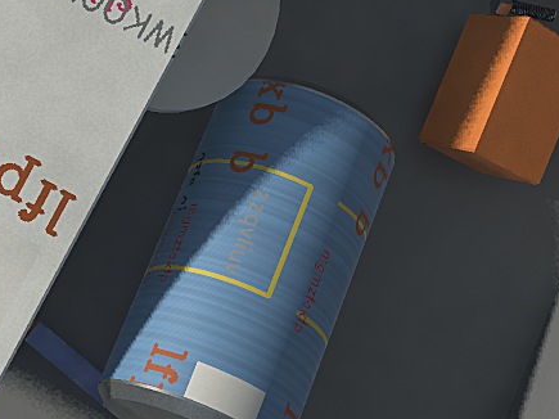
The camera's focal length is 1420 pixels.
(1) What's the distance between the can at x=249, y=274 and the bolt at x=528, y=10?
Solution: 14.7 centimetres
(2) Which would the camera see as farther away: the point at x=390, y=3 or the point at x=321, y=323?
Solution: the point at x=390, y=3
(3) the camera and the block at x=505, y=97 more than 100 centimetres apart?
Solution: no
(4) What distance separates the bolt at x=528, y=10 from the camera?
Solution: 51.5 centimetres
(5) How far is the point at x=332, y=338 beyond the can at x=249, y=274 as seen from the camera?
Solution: 8.5 centimetres
